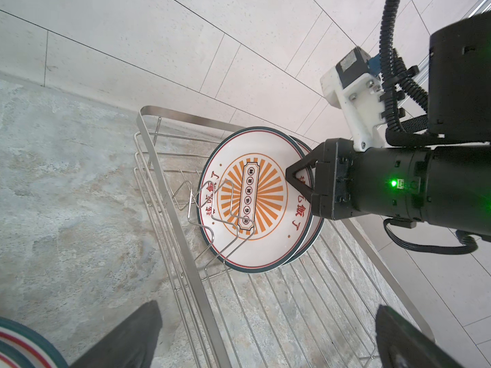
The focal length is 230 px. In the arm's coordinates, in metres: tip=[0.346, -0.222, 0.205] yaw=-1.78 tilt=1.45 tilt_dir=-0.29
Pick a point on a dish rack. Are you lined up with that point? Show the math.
Dish rack: pixel (288, 319)
Spot straight below the gripper: below the picture
Gap right in the picture ≈ 0.169 m
Gap up in the picture ≈ 0.120 m
Picture right, in the arm's axes = (cos(yaw), sin(yaw)) = (cos(-1.78), sin(-1.78)) = (-0.208, -0.978)
Picture up, in the arm's axes = (-sin(yaw), cos(yaw)) = (0.978, -0.208)
Move = gap right · picture right + gap up · picture up = 0.169 · (-0.208, -0.978) + 0.120 · (0.978, -0.208) = (0.082, -0.190) m
New position = tip + move = (0.346, -0.222) + (0.082, -0.190) = (0.428, -0.412) m
Distance to move = √(0.082² + (-0.190)²) = 0.207 m
Lined up (within 0.02 m)? 0.207 ≥ 0.02, so no
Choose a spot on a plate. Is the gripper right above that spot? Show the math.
Plate: pixel (247, 196)
Spot straight below the gripper: below the picture
Gap right in the picture ≈ 0.037 m
Gap up in the picture ≈ 0.205 m
Picture right, in the arm's axes = (cos(yaw), sin(yaw)) = (cos(-1.78), sin(-1.78)) = (-0.208, -0.978)
Picture up, in the arm's axes = (-sin(yaw), cos(yaw)) = (0.978, -0.208)
Move = gap right · picture right + gap up · picture up = 0.037 · (-0.208, -0.978) + 0.205 · (0.978, -0.208) = (0.193, -0.079) m
New position = tip + move = (0.346, -0.222) + (0.193, -0.079) = (0.539, -0.301) m
Distance to move = √(0.193² + (-0.079)²) = 0.209 m
Lined up (within 0.02 m)? 0.209 ≥ 0.02, so no
